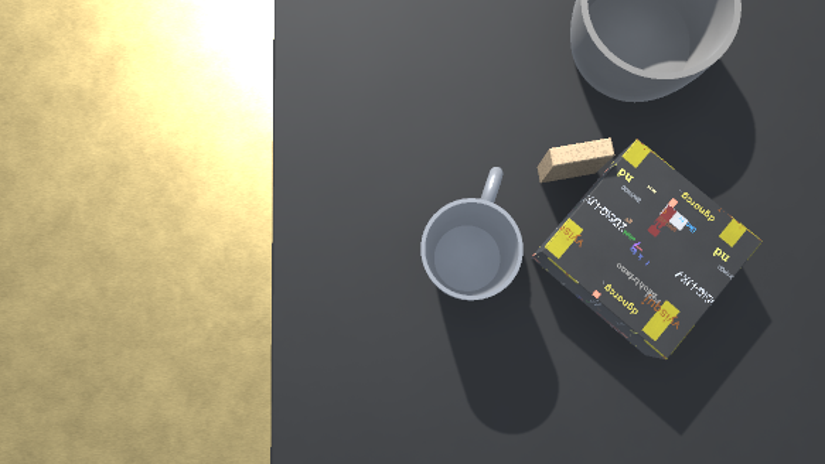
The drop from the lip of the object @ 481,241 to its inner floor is 0.08m.
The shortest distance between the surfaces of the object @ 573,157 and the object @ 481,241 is 0.04m.
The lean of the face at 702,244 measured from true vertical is 90°.
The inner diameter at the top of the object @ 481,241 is 0.06m.
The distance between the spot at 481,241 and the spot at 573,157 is 0.10m.
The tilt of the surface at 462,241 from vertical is 90°.
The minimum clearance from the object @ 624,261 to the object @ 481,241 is 0.02m.
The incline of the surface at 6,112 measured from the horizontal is 0°.
